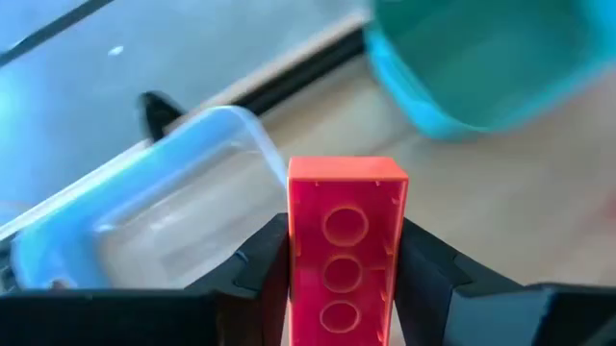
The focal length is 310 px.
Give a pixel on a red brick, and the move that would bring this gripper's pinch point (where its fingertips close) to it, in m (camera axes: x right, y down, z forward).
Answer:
(345,252), offset (-0.001, 0.001, -0.027)

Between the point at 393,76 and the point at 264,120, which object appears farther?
the point at 264,120

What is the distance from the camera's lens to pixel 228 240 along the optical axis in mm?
286

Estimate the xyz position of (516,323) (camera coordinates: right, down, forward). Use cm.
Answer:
(2.9, 2.1, 4.4)

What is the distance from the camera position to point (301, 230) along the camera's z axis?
0.266ft

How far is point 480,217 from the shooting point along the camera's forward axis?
267 mm

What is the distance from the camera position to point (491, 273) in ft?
0.215

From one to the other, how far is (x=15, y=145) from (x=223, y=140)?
1.410m

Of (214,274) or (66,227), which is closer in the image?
(214,274)

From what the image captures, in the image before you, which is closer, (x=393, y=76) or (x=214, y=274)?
(x=214, y=274)

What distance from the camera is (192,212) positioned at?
0.964 feet

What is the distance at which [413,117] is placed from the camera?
271mm

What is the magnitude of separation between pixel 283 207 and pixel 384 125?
121 mm

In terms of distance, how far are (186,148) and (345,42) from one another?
0.178 meters

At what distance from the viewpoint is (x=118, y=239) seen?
0.296 meters

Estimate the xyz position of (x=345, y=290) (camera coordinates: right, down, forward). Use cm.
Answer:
(1.0, 3.2, 8.5)

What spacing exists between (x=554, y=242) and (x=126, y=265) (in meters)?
0.379

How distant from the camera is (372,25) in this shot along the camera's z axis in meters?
0.239
